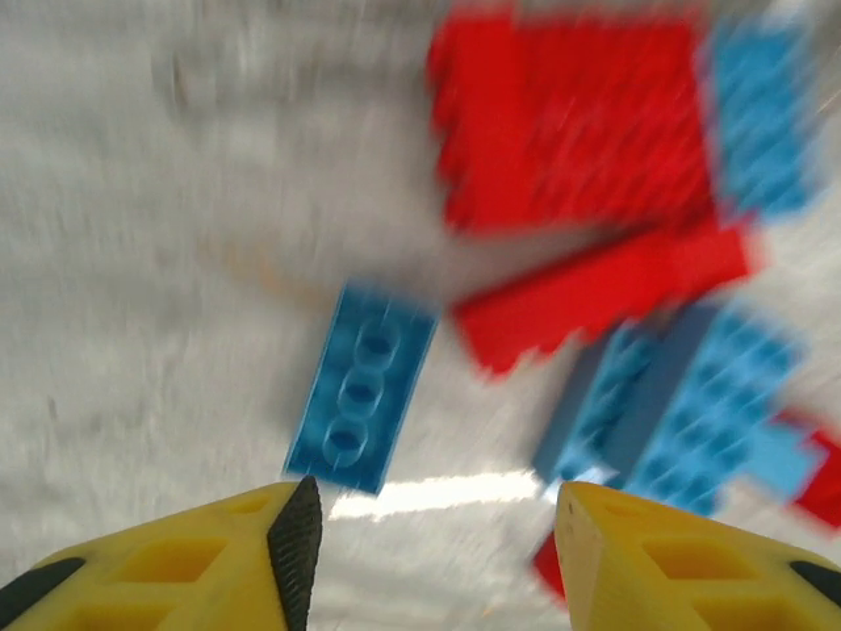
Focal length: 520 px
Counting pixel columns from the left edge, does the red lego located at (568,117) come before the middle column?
no
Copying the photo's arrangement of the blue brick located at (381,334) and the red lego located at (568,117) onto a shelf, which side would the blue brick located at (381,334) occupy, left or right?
left
